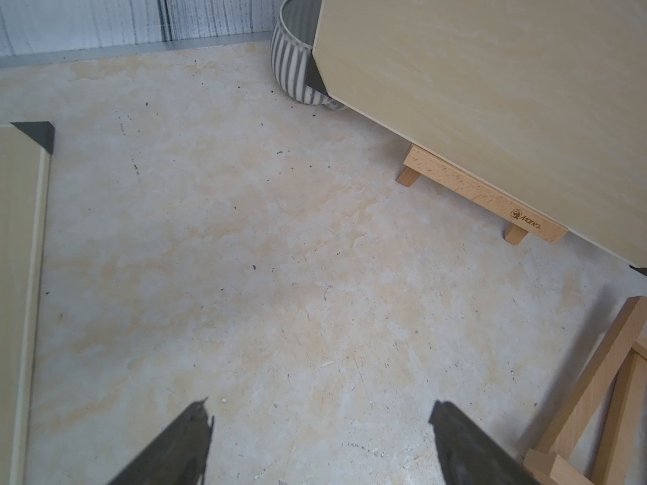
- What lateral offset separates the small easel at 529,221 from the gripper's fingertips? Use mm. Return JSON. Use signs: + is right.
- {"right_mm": 229}
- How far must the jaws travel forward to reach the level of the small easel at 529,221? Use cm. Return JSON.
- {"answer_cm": 21}
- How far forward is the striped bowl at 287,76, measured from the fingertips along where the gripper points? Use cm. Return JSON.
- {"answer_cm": 30}
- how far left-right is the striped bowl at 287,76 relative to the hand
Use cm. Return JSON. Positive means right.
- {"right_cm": -3}
